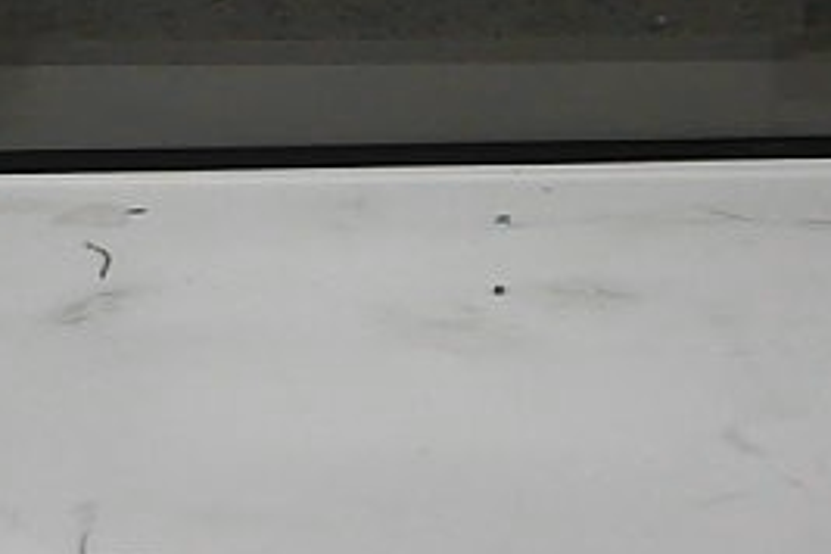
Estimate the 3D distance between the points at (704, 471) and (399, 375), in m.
0.109
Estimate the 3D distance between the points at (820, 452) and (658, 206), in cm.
19.2
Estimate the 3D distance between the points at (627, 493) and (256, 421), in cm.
11.7
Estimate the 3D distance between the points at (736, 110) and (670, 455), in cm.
25.5
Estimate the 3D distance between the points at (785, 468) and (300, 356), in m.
0.162
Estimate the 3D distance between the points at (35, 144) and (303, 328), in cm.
19.5
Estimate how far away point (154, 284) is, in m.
0.560
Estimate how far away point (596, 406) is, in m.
0.475
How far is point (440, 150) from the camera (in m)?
0.670
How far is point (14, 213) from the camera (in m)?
0.621
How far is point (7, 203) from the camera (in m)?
0.629
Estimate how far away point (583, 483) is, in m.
0.434
